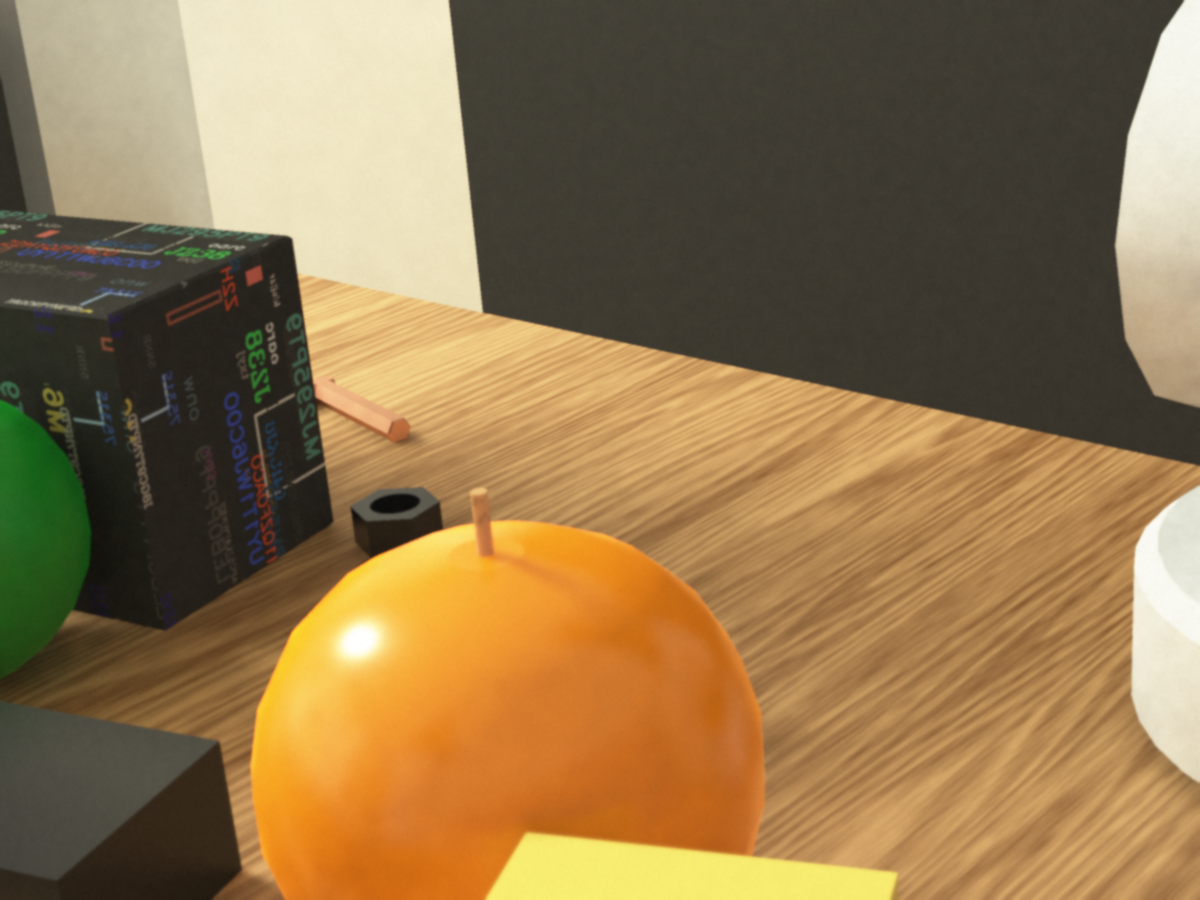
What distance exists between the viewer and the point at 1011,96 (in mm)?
715

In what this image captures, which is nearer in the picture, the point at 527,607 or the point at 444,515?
the point at 527,607

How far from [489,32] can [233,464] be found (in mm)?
471

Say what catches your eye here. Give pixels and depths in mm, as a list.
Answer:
- nut (394, 519): 469 mm

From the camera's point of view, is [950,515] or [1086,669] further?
[950,515]

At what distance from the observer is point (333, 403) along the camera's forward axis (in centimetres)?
56.6

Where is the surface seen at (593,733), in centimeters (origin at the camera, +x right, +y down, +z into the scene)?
(-0.1, 3.9, 27.2)

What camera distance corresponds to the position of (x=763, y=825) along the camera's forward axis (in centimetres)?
35.2

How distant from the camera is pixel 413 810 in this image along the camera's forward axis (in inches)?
10.61

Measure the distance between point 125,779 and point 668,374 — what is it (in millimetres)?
276

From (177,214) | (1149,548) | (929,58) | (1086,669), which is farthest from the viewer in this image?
(177,214)

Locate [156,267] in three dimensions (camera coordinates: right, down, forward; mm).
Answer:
(-102, -42, 449)

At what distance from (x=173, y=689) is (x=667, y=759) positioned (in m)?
0.175

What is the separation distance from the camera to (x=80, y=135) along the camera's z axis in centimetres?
263.3

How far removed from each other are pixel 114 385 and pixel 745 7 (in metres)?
0.428

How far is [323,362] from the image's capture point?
0.614 m

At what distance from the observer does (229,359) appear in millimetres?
452

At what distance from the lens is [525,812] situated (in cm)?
26.8
